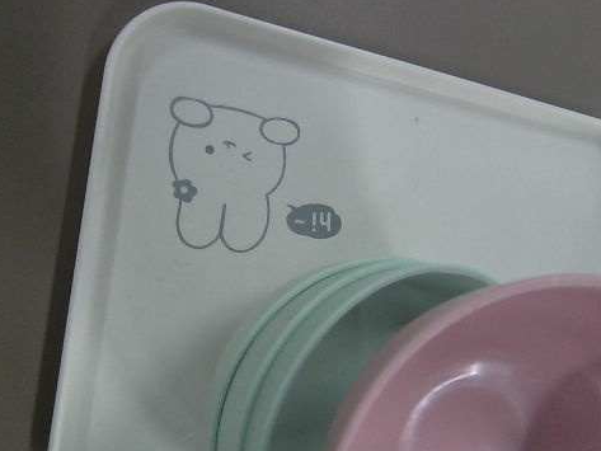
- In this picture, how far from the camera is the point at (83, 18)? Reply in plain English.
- From the look of it, the point at (83, 18) is 23.2 centimetres from the camera.
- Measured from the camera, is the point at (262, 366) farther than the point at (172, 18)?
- No.
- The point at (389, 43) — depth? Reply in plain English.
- From the viewpoint of this photo, the point at (389, 43) is 29.0 centimetres away.
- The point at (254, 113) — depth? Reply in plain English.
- The z-distance from the camera to the point at (254, 113) is 26.3 centimetres.
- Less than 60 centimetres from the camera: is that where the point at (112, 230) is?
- Yes.
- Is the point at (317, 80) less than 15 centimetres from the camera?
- No.
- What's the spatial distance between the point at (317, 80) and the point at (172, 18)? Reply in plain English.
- The estimated distance from the point at (172, 18) to the point at (317, 80) is 7.1 centimetres.
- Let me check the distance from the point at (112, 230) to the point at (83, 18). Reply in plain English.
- The distance of the point at (112, 230) from the point at (83, 18) is about 8.6 centimetres.
